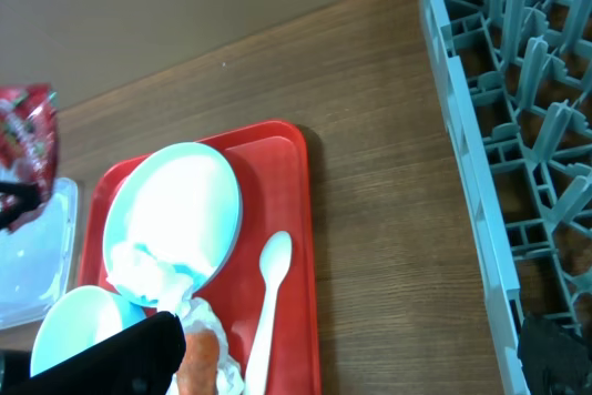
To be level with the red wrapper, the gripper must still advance 222 millimeters.
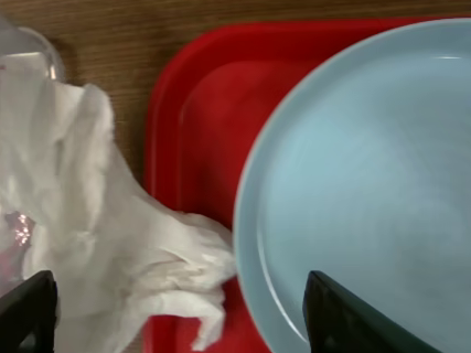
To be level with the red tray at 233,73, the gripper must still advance 114 millimeters.
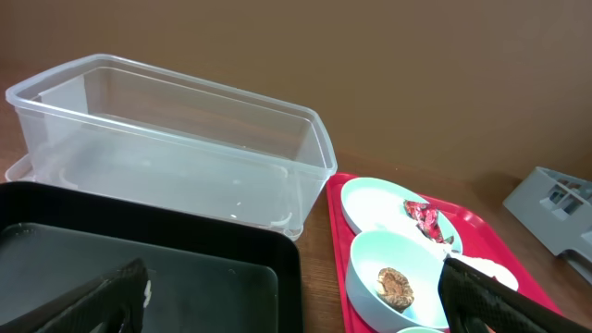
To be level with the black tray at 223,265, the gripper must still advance 153 millimeters.
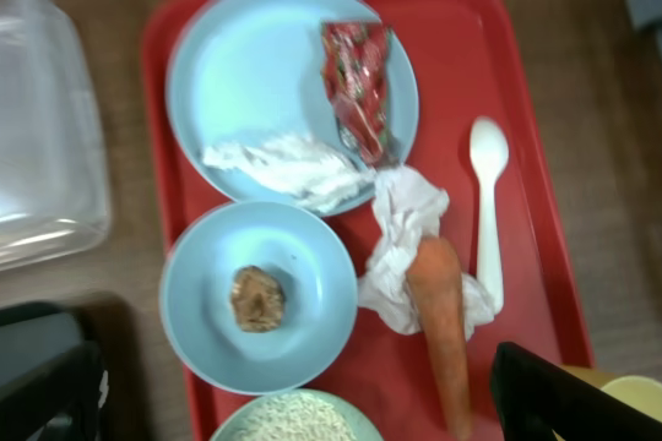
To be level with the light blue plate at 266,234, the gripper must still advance 184 millimeters.
